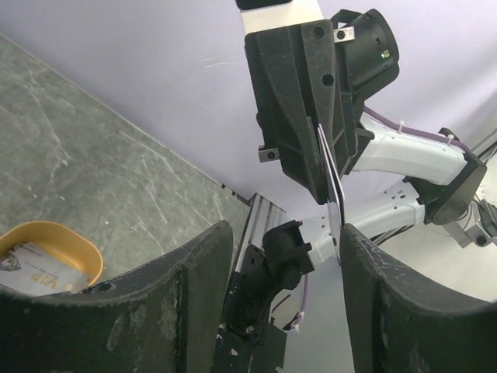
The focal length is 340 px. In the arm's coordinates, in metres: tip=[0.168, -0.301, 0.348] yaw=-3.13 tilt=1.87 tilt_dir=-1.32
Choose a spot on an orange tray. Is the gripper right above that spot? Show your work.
Orange tray: at (63, 237)
Where the gripper would land: below the image
Offset right in the image ≈ -0.121 m
Offset up in the image ≈ 0.200 m
Image right, in the arm's axes = (cos(yaw), sin(yaw)) = (cos(-3.13), sin(-3.13)) = (-1.000, -0.012)
Image up, in the arm's axes = (-sin(yaw), cos(yaw)) = (0.012, -1.000)
Move = offset right × image right + offset up × image up = -0.121 × (-1.000, -0.012) + 0.200 × (0.012, -1.000) = (0.123, -0.199) m
Goal = tip + move = (0.168, -0.301) + (0.123, -0.199) = (0.291, -0.500) m
Length of the move = √(0.123² + (-0.199)²) = 0.234 m
Lined up (within 0.02 m)? 0.234 ≥ 0.02, so no
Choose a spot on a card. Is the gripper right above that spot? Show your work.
Card: at (331, 177)
Where the gripper would land: below the image
Offset right in the image ≈ 0.020 m
Offset up in the image ≈ 0.049 m
Image right, in the arm's axes = (cos(yaw), sin(yaw)) = (cos(-3.13), sin(-3.13)) = (-1.000, -0.012)
Image up, in the arm's axes = (-sin(yaw), cos(yaw)) = (0.012, -1.000)
Move = offset right × image right + offset up × image up = 0.020 × (-1.000, -0.012) + 0.049 × (0.012, -1.000) = (-0.019, -0.049) m
Goal = tip + move = (0.168, -0.301) + (-0.019, -0.049) = (0.149, -0.350) m
Length of the move = √((-0.019)² + (-0.049)²) = 0.053 m
Lined up (within 0.02 m)? 0.053 ≥ 0.02, so no
